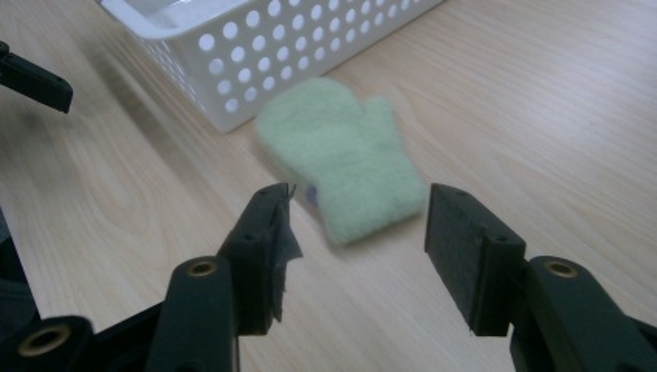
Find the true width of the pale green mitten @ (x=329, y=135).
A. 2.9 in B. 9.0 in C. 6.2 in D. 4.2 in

A

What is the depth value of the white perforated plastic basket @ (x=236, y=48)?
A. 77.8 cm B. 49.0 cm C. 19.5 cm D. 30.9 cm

C

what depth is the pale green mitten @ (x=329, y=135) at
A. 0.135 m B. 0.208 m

B

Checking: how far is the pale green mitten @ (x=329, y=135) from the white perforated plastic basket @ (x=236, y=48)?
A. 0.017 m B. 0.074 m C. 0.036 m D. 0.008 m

B

